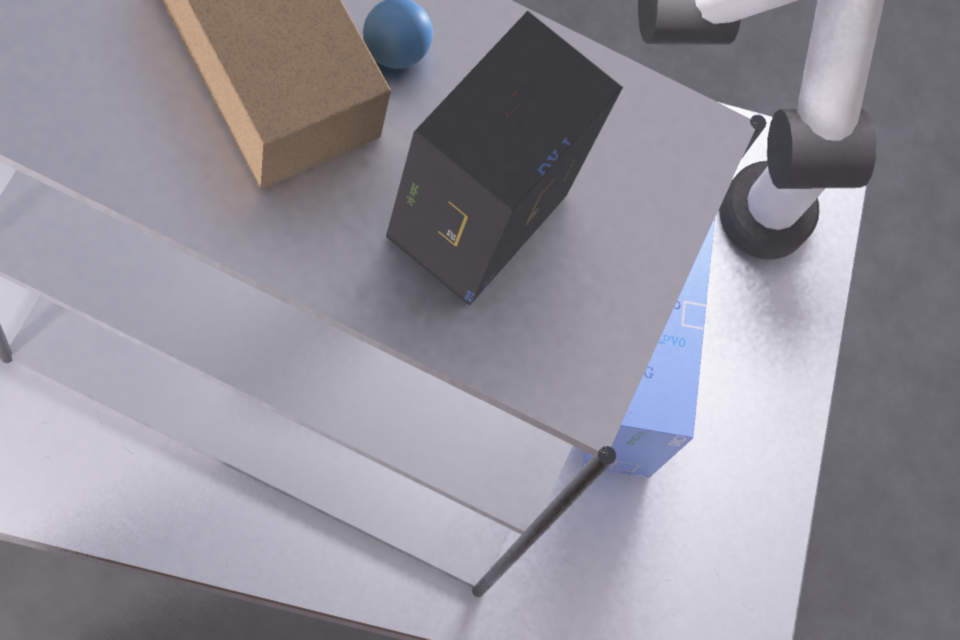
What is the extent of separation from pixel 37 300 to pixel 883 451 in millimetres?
1252

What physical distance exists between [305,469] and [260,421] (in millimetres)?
59

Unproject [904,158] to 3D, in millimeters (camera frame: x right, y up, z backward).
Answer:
(608, 231, -2473)

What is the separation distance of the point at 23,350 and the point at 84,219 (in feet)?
0.887

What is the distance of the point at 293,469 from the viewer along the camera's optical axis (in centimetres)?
151.4

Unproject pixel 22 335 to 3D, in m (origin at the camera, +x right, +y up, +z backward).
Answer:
(-0.402, -0.014, -1.515)

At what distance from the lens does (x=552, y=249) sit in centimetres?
105.0

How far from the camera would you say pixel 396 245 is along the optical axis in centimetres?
103.6

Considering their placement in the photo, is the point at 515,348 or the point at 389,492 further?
the point at 389,492

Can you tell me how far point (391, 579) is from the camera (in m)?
1.511

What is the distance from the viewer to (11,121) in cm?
102.5

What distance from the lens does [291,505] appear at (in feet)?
4.979

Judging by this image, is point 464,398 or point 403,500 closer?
point 464,398

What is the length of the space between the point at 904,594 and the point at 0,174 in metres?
1.319

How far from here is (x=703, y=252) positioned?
58.14 inches

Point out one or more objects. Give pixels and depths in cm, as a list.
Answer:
- ball [397, 33]: 103.4 cm

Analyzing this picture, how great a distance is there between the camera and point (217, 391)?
1.525 metres

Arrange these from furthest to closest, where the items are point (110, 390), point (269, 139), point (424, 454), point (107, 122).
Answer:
point (110, 390), point (424, 454), point (107, 122), point (269, 139)
